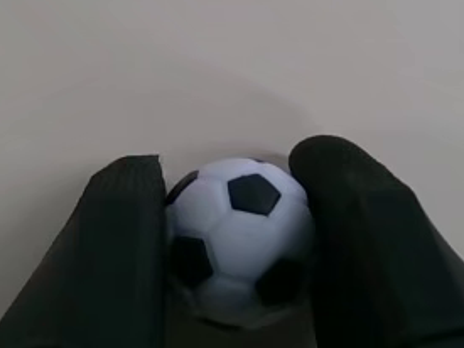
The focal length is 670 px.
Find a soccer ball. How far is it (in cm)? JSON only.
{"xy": [242, 242], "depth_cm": 7.8}
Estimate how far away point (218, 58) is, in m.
0.11
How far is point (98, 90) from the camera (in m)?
0.11
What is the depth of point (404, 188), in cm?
7.5
